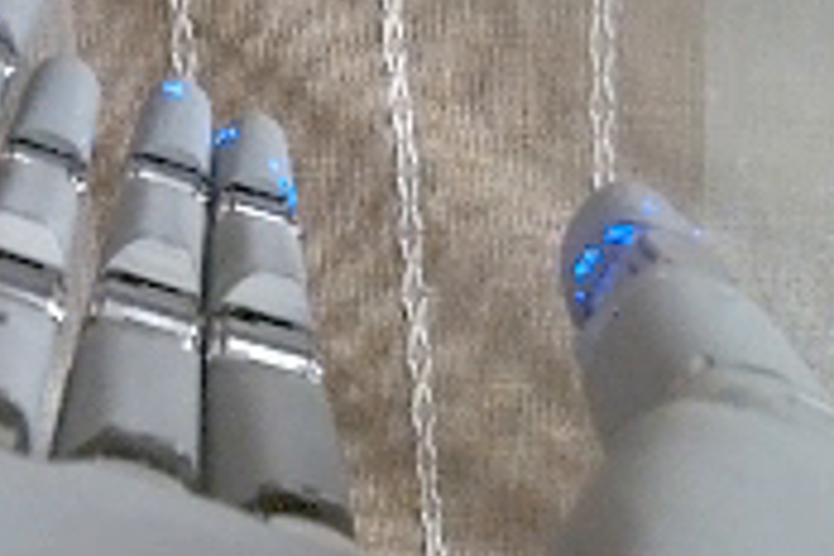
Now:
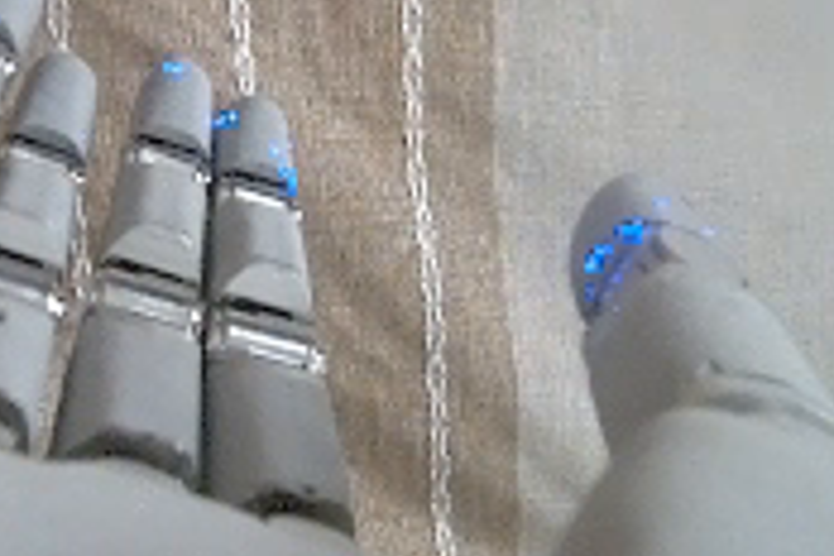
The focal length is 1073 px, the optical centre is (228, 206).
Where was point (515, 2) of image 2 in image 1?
[730, 19]
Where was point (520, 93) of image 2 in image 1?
[735, 129]
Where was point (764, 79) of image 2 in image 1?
out of view
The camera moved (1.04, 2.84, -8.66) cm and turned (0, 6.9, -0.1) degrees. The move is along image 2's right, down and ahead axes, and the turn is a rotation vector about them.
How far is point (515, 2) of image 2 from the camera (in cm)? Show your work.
Match in image 1: (730, 19)
Lens distortion: small, but non-square pixels can throw off triangulation
Depth ≈ 64.2 cm
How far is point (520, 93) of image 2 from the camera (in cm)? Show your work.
Match in image 1: (735, 129)
Lens distortion: small, but non-square pixels can throw off triangulation
Depth ≈ 65.2 cm
